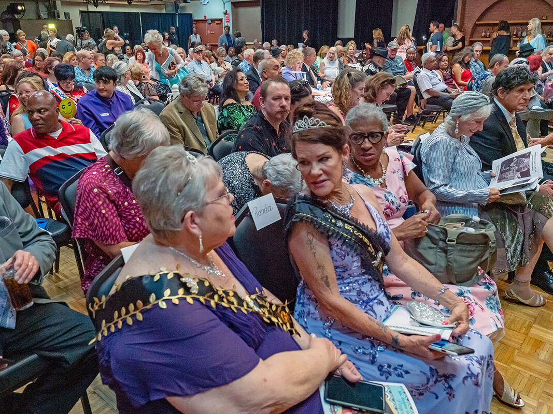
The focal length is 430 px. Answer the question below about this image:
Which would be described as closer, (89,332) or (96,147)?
(89,332)

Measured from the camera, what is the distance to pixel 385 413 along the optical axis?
4.11ft

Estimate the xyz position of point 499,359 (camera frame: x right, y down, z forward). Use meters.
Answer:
(1.19, 0.82, 2.31)

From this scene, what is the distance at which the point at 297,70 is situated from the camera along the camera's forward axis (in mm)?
6698

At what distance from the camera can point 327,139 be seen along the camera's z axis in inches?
61.8

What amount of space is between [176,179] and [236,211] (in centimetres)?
118

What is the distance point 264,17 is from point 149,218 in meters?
19.2

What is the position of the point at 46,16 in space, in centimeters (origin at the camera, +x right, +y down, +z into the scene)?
(-893, -739, 1639)

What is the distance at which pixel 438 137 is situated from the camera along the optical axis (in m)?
2.53

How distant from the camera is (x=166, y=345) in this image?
971 millimetres

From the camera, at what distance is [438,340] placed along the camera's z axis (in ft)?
4.78

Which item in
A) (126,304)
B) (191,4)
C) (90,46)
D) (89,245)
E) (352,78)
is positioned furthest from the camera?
(191,4)

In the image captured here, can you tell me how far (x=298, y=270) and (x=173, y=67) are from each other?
19.4 ft

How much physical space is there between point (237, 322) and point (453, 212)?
1.89m

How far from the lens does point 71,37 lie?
10737 mm

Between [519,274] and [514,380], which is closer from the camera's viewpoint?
[514,380]

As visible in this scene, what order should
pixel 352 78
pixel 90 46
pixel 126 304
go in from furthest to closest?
pixel 90 46, pixel 352 78, pixel 126 304

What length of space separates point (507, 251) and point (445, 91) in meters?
4.95

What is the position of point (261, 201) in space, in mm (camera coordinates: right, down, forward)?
(-64, -23, 1810)

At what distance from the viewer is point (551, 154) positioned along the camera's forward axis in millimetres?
6038

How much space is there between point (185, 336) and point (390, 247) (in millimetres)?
1042

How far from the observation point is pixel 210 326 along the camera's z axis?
1006 millimetres

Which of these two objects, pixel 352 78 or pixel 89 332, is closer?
pixel 89 332
